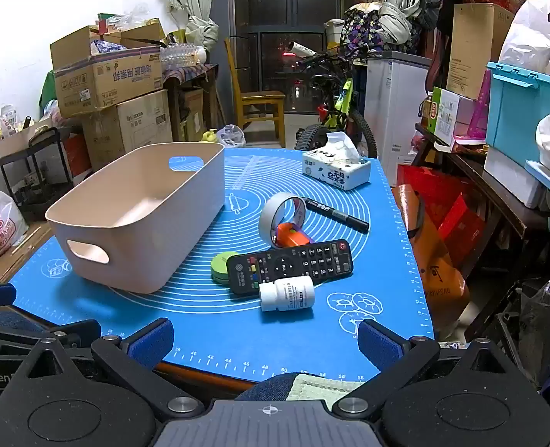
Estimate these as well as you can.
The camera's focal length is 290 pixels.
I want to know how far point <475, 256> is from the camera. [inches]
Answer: From the viewpoint of this photo, point <475, 256> is 28.1 in away.
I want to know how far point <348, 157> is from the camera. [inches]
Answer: From the viewpoint of this photo, point <348, 157> is 24.0 in away.
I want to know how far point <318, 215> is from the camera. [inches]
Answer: From the viewpoint of this photo, point <318, 215> is 20.3 in away.
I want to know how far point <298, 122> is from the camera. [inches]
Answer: From the viewpoint of this photo, point <298, 122> is 116.6 in away.
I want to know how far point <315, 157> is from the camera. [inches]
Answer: From the viewpoint of this photo, point <315, 157> is 24.9 in away.
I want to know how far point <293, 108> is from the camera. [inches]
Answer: From the viewpoint of this photo, point <293, 108> is 129.1 in away.
